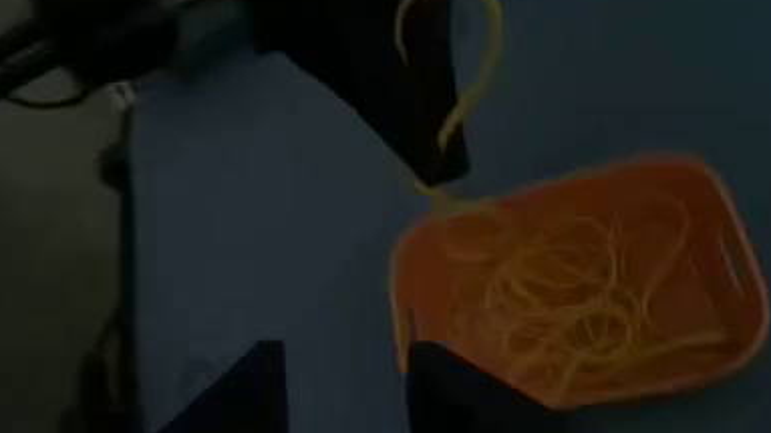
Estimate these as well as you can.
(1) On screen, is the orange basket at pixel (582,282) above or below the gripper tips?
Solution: above
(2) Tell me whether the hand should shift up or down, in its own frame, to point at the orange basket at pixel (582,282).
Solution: down
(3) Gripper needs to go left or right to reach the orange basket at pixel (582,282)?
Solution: right
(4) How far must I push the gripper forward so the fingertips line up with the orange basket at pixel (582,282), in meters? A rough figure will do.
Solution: 0.21 meters
